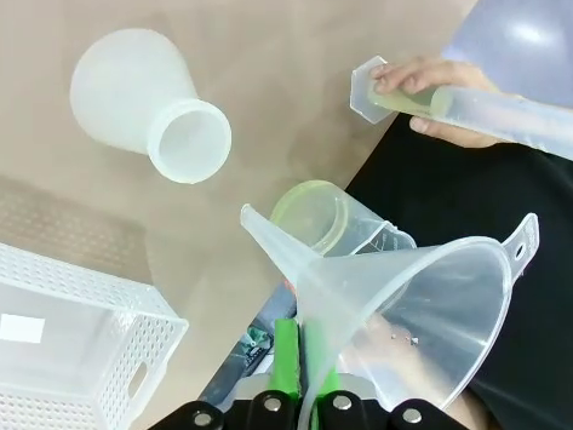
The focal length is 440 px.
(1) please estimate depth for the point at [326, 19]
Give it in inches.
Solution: 17.0 in
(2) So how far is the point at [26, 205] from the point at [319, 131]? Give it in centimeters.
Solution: 32.2 cm
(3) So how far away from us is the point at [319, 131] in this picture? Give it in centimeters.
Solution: 49.7 cm
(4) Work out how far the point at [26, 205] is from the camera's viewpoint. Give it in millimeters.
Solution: 352 mm
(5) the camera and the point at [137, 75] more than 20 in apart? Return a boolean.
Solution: false
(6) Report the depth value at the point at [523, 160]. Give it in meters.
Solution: 0.445 m
